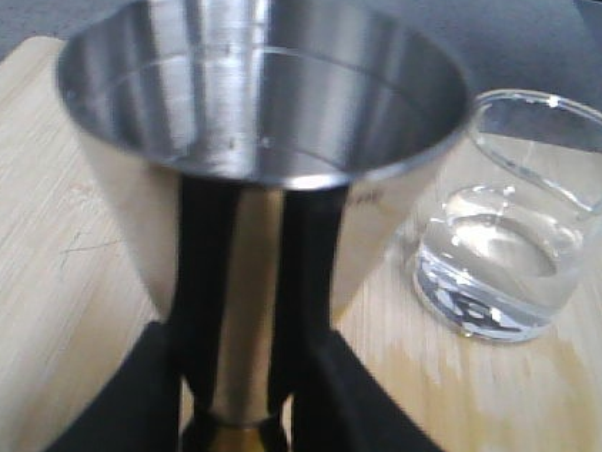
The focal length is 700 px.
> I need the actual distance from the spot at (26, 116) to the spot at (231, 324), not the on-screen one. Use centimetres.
20.8 cm
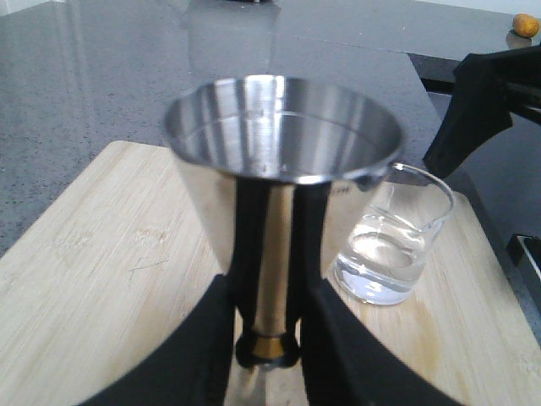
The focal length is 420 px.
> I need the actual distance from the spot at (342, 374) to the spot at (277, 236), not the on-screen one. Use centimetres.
3.1 cm
